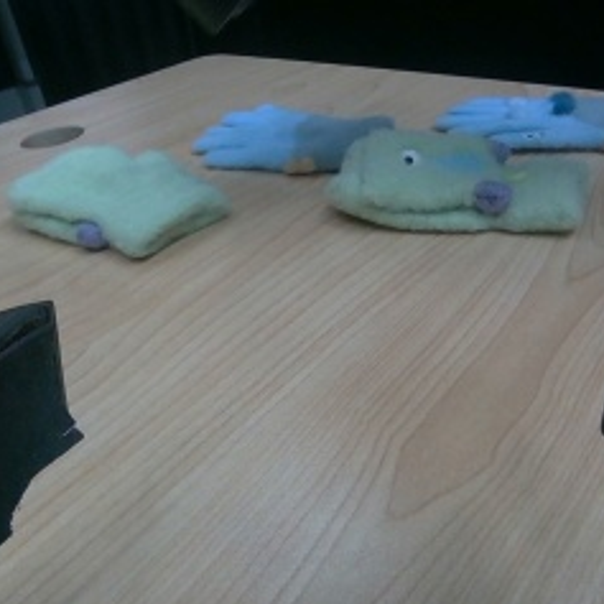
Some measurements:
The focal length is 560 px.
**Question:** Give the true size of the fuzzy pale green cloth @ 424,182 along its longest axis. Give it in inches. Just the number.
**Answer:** 4.3

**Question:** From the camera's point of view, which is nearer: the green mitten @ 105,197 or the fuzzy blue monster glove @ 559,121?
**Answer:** green mitten

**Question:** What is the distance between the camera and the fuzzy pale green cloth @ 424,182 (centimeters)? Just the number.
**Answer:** 24.8

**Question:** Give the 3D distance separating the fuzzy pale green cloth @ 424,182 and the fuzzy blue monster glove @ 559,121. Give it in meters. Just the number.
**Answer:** 0.136

